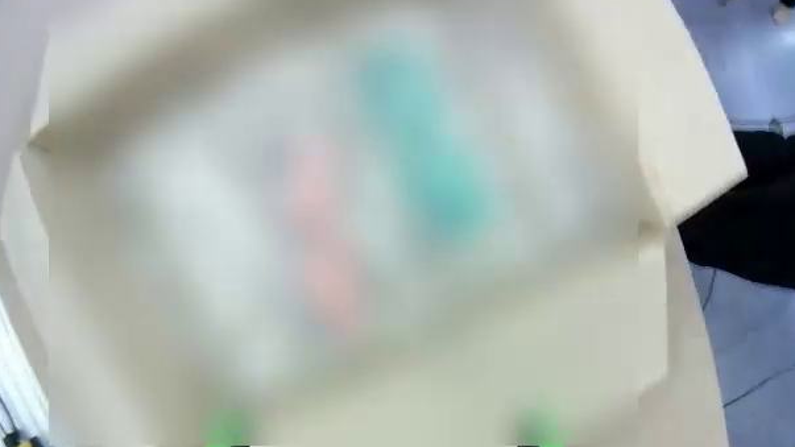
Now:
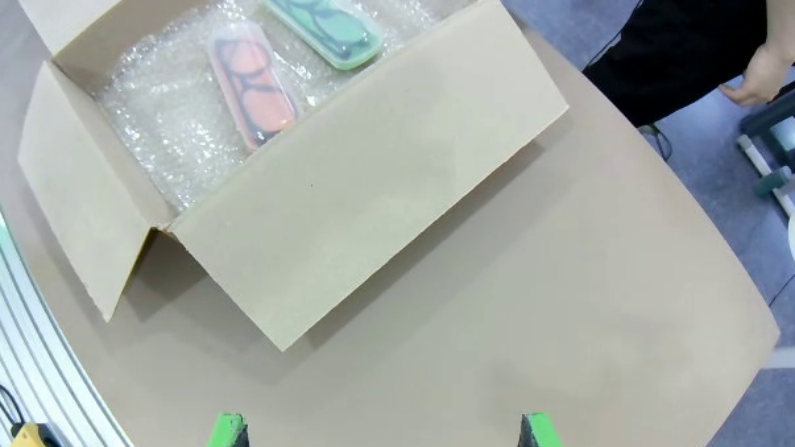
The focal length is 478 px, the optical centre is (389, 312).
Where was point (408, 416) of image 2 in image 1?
out of view
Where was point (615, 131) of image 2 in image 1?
[697, 366]
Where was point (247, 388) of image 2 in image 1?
out of view
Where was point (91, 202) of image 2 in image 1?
[95, 382]
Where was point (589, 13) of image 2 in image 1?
[699, 30]
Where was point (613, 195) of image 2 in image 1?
[660, 437]
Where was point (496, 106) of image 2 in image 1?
[594, 383]
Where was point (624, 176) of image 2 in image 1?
[680, 417]
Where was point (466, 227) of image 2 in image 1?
out of view
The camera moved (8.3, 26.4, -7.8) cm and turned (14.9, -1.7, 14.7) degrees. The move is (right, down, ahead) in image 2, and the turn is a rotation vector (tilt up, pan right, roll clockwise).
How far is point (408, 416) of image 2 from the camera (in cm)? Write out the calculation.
Same point in image 1: out of view, so can't triangulate
Depth by eye ≈ 40.9 cm
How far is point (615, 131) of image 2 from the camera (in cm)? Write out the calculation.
Same point in image 1: (697, 366)
Lens distortion: too large to triangulate
Depth by eye ≈ 44.4 cm
